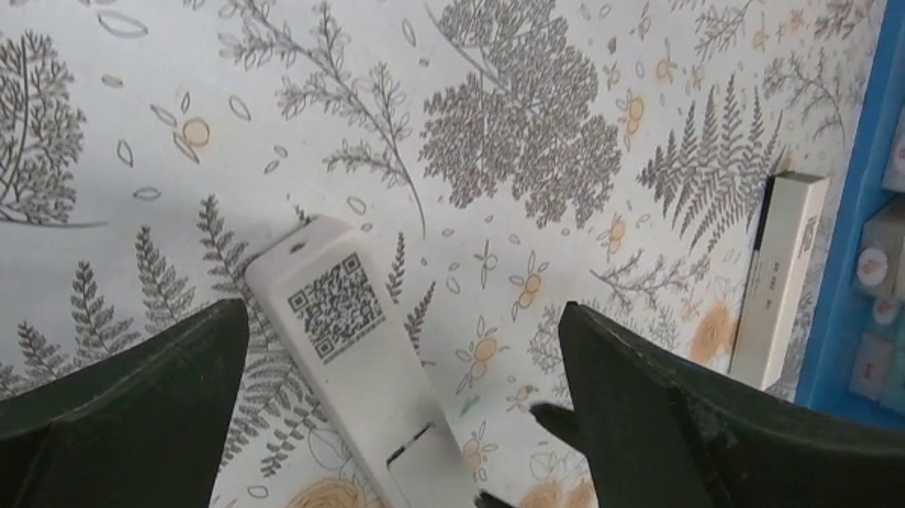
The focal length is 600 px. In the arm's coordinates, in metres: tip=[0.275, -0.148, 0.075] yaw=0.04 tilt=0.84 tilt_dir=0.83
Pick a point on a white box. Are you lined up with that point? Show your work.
White box: at (795, 195)
Going straight down, the gripper lands at: (327, 275)
Gap right in the picture ≈ 0.329 m
Gap up in the picture ≈ -0.021 m (measured parallel to the ground, though from here the point appears above the landing spot)
Picture right, in the arm's axes = (cos(yaw), sin(yaw)) = (cos(0.04), sin(0.04)) = (0.999, 0.040)
Picture up, in the arm's axes = (-sin(yaw), cos(yaw)) = (-0.040, 0.999)
Move = gap right × picture right + gap up × picture up = 0.329 × (0.999, 0.040) + (-0.021) × (-0.040, 0.999) = (0.330, -0.008) m
Target = tip + move = (0.275, -0.148) + (0.330, -0.008) = (0.605, -0.156) m
Length of the move = √(0.330² + (-0.008)²) = 0.330 m
Lined up (within 0.02 m)? 0.330 ≥ 0.02, so no
